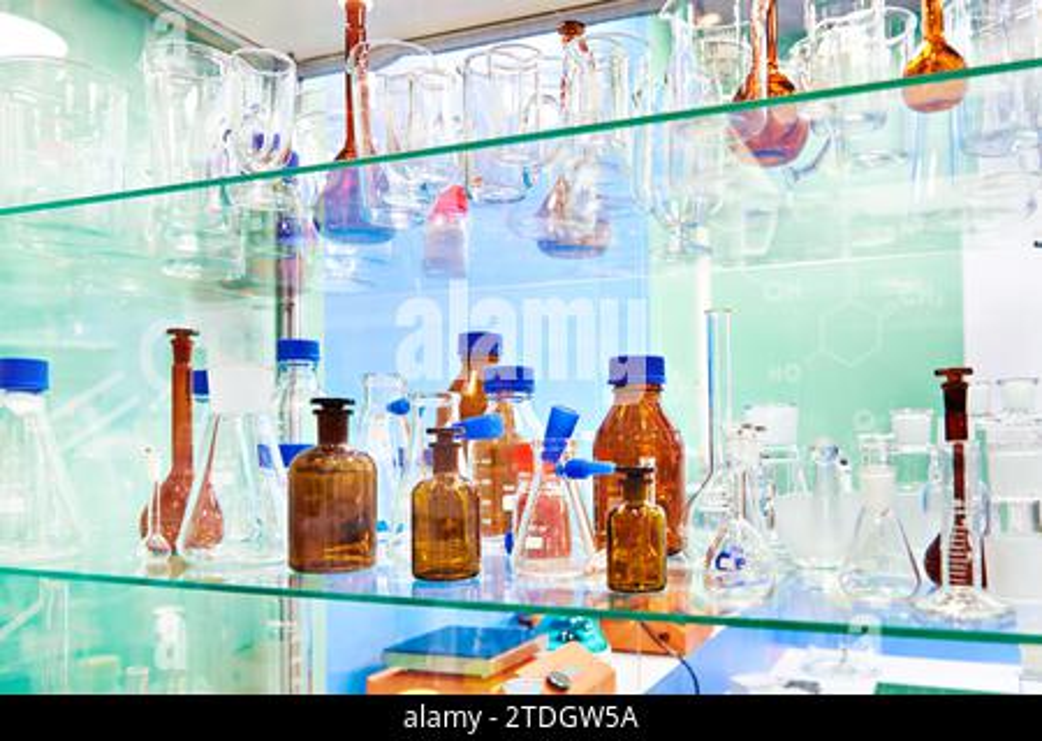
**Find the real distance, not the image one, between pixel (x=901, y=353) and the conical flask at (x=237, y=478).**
about 0.95 m

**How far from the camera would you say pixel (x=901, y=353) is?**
about 2.02 m

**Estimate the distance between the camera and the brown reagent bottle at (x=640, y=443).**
about 1.51 m

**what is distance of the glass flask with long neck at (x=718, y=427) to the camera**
about 1.46 m

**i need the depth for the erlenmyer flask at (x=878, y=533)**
about 1.32 m

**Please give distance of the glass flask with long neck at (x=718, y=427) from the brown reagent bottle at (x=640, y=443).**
about 0.09 m

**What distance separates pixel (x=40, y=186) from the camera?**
about 1.58 m

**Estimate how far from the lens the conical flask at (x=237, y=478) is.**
about 1.54 m

